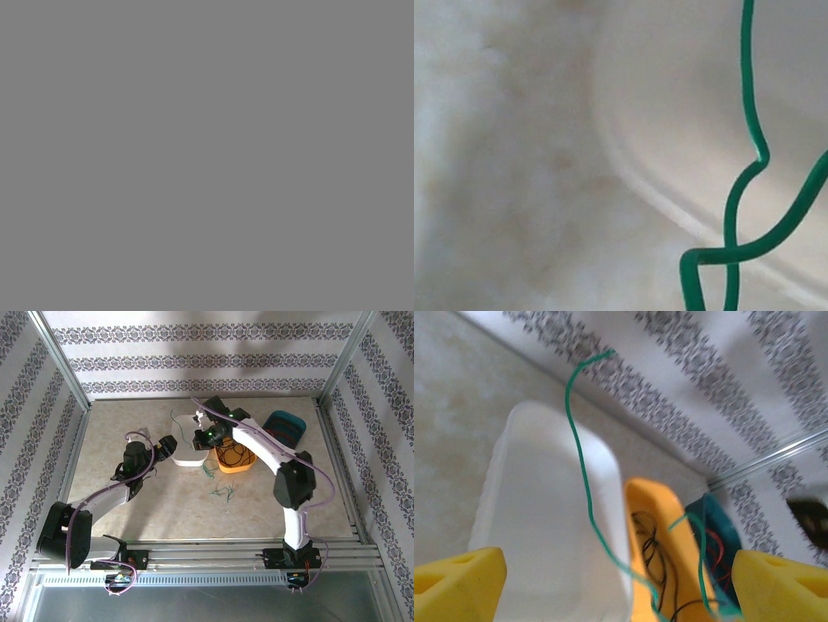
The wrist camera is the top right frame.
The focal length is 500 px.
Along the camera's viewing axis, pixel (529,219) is 12.4 inches out.
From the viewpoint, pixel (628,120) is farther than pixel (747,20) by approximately 1.6 inches.
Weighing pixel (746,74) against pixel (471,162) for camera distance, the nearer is pixel (746,74).
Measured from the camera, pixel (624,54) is 10.7 inches away.
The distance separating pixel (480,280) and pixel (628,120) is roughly 6.2 inches.
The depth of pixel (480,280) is 13.5 inches.
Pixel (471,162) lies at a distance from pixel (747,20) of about 8.1 inches.
